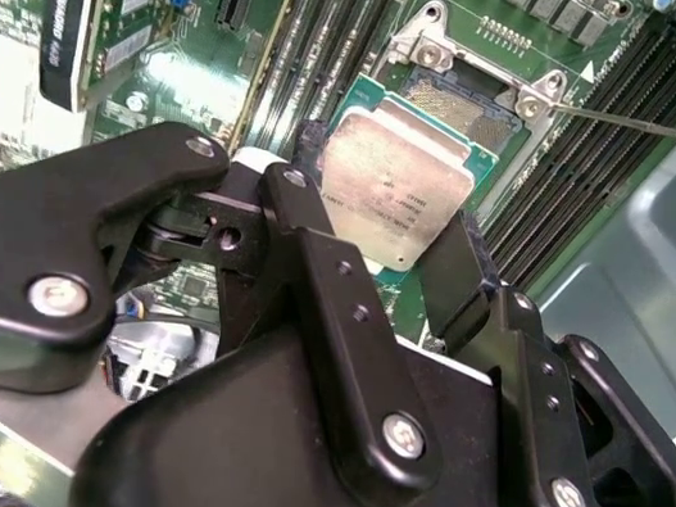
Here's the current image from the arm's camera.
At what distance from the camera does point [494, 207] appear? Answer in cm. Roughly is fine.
23 centimetres
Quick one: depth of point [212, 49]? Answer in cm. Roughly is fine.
20 centimetres
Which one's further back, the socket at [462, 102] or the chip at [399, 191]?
the socket
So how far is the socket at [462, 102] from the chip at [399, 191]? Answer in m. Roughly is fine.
0.08 metres
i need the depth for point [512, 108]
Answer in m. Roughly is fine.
0.20 metres
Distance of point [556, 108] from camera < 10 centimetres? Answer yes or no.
no
